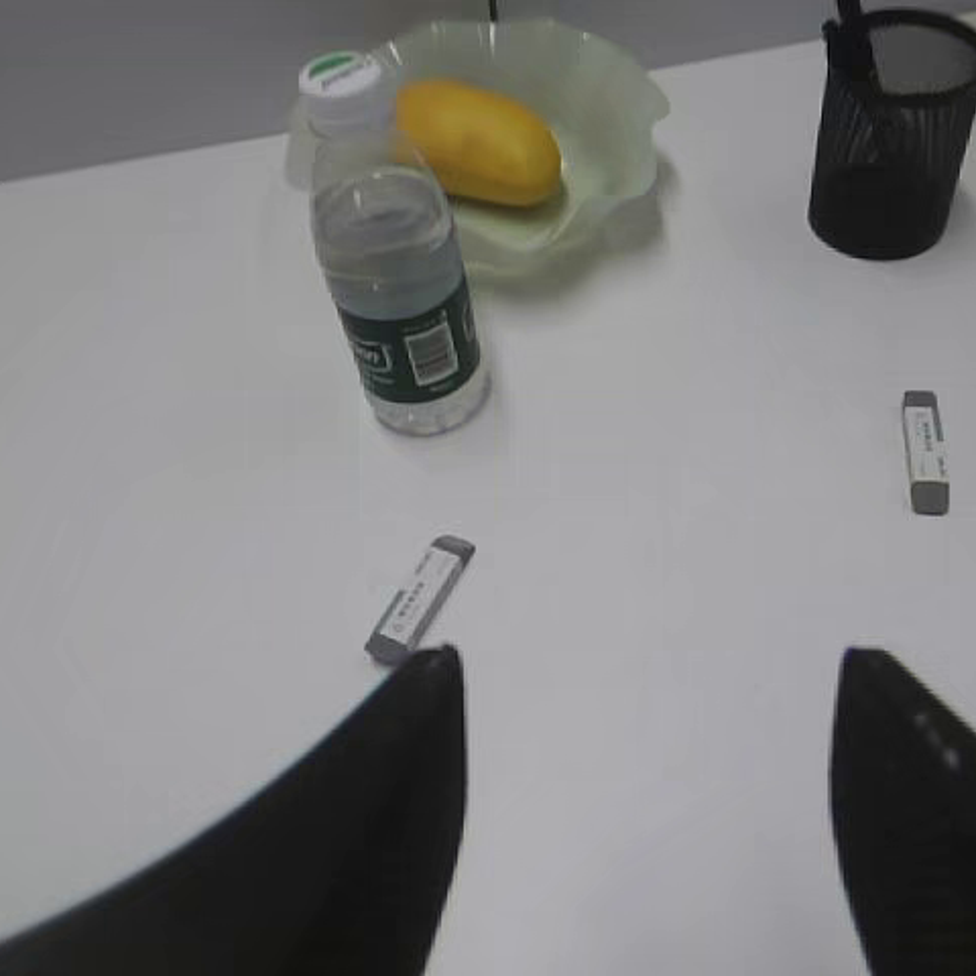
**Question:** i'm wondering: would 160 mm forward take the fingertips past the small grey-and-white block eraser at [924, 436]? Write 1 for yes and 0 for no.
**Answer:** 0

**Question:** If the robot picked up the bottle at [383, 218], would it need to carry it left or right to reach the small grey-and-white block eraser at [924, 436]?
**Answer:** Right

**Question:** Which way does the bottle at [383, 218] have to go in the picture to reach the small grey-and-white block eraser at [924, 436]? Up or down?
**Answer:** Down

